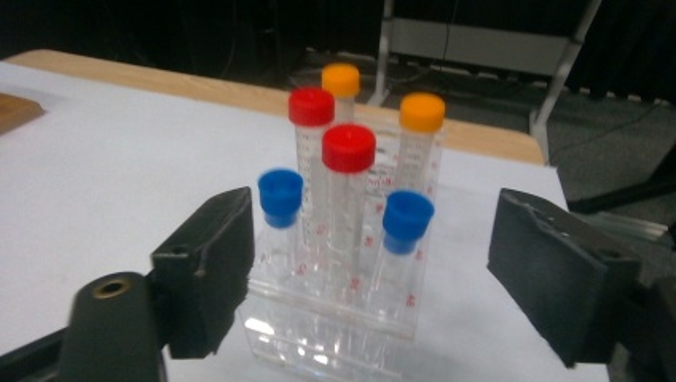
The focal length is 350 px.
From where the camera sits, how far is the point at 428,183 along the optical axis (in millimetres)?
193

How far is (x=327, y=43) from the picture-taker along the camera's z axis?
2.137 metres

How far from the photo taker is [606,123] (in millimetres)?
1633

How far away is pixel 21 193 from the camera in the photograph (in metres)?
0.290

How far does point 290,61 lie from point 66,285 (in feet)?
5.855

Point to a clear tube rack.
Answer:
(335, 335)

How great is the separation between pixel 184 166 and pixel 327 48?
79.86 inches

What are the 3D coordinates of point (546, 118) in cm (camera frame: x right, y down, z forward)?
(90.8, -31.4, 149.9)

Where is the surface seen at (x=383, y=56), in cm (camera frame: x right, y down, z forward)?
(21.4, -62.2, 160.3)

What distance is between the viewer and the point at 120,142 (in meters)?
0.349

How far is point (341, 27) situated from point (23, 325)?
2.153m

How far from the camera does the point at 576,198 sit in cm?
124.0

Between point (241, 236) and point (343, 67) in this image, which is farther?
point (343, 67)

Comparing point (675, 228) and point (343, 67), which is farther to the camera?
point (675, 228)

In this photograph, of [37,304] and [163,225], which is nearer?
[37,304]

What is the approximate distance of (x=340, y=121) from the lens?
0.206 metres

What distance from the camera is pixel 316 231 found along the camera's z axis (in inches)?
6.71

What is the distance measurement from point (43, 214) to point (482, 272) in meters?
0.336
